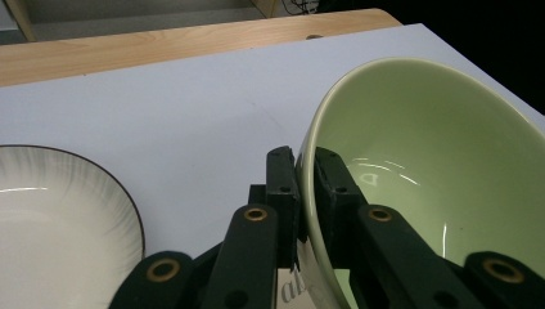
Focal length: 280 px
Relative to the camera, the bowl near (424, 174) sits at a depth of 15.3 centimeters.
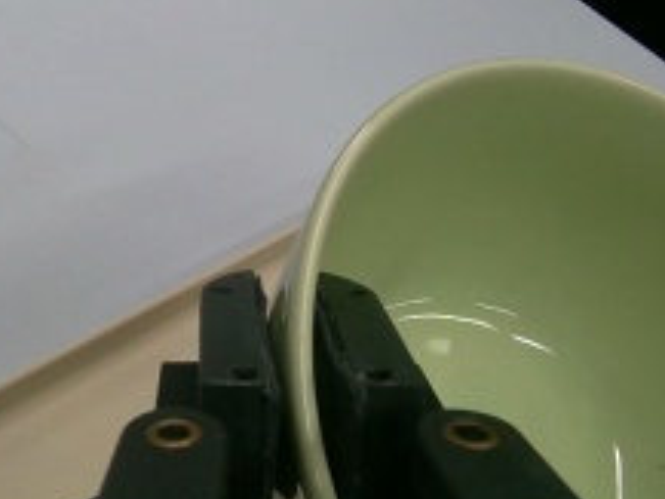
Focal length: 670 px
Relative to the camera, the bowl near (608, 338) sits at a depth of 15.3 centimeters.
